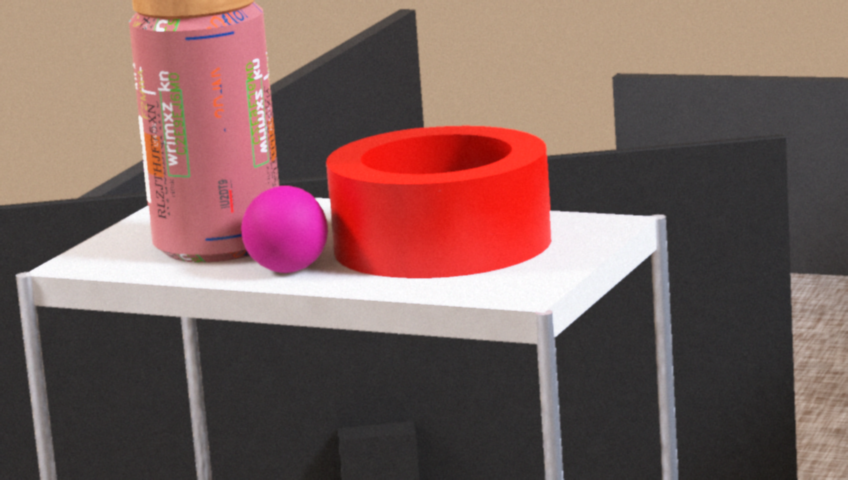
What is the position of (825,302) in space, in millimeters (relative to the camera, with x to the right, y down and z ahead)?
(452, 70, 3054)

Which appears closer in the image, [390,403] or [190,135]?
[190,135]

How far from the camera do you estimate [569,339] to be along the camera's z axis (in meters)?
1.965

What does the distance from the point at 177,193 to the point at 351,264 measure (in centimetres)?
9.6

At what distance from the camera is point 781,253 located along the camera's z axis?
1960 millimetres

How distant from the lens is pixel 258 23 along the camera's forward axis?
4.439 ft

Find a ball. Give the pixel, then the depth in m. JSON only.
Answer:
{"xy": [284, 229], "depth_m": 1.321}

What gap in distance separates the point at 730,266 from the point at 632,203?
0.287 feet

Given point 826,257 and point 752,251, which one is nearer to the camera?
point 752,251

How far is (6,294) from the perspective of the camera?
1921 mm

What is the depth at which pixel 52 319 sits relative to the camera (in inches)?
75.93

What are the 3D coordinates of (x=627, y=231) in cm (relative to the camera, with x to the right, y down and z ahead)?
(10.3, -0.4, 137.1)

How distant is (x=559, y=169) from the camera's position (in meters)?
1.929

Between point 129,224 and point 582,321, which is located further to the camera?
point 582,321

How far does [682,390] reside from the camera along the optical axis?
6.507 ft

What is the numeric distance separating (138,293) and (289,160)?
1.595m

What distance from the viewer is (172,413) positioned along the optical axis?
6.416 feet

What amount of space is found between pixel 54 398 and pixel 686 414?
0.459m
